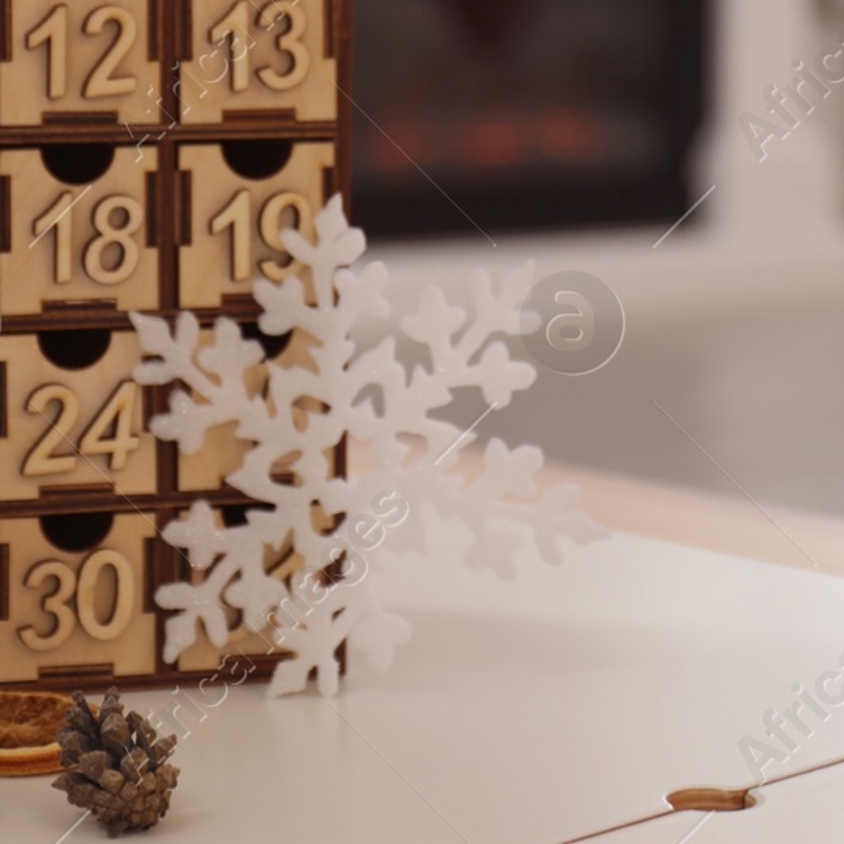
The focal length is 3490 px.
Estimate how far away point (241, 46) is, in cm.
91.6
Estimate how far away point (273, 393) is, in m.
0.910
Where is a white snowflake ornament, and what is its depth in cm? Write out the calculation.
Pixel: (379, 436)
Edges: (269, 690), (429, 286)
Size in pixels = √((429 − 269)² + (690 − 286)²) = 435 px
True size ≈ 11.4 cm
Depth = focal length × true size ÷ size in pixels = 3490 × 11.4 ÷ 435 = 91.5 cm
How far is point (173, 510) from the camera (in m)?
0.915
